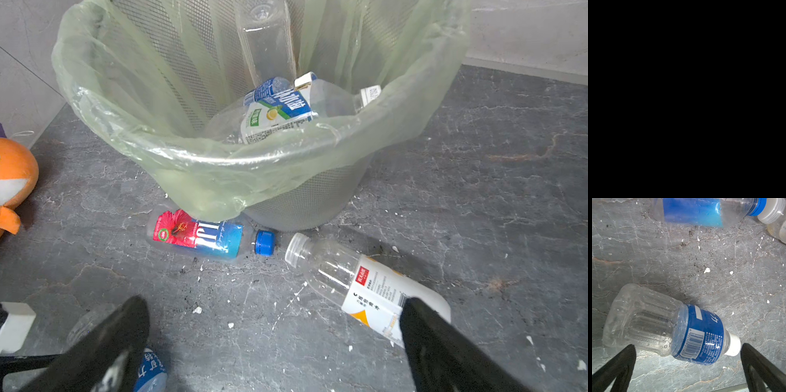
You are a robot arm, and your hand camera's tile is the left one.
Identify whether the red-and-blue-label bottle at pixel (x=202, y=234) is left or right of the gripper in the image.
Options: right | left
left
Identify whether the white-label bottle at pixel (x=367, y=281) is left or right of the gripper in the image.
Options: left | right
right
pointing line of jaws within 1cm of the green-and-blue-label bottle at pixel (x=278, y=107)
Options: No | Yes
No
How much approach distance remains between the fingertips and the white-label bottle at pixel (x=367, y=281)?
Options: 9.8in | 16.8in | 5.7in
5.7in
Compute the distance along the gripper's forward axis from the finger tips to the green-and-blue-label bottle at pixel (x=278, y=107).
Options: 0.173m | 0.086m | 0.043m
0.173m
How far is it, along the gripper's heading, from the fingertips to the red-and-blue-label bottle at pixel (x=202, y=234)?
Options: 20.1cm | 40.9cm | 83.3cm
20.1cm
